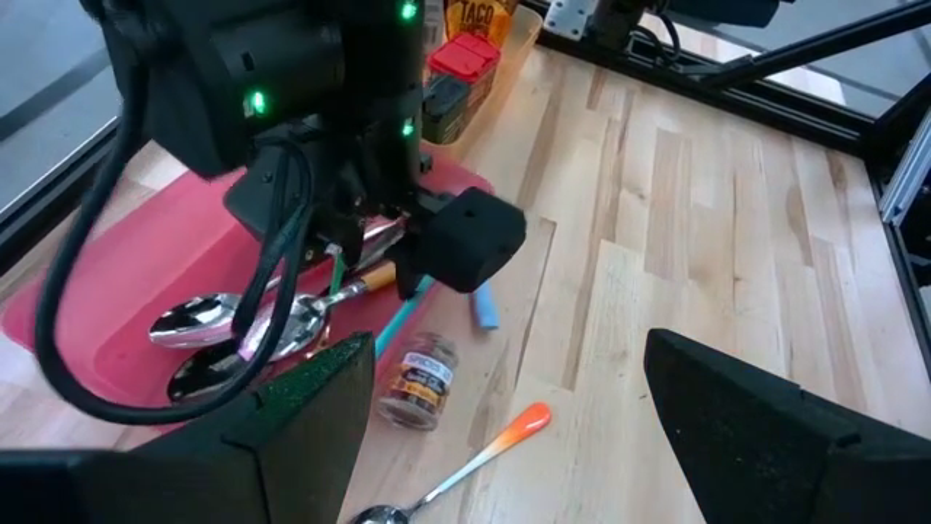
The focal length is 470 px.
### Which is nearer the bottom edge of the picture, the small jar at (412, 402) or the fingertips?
The small jar at (412, 402).

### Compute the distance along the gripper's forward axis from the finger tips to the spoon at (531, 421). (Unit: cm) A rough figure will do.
Around 18 cm.

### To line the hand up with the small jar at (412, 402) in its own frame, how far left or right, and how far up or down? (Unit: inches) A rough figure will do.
Left: 2 in, then down: 5 in.

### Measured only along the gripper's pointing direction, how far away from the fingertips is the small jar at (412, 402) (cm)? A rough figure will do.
Around 15 cm.

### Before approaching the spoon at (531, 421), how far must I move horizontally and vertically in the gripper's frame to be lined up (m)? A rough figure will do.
Right: 0.03 m, then down: 0.16 m.

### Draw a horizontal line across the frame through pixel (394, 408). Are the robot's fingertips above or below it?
Above.

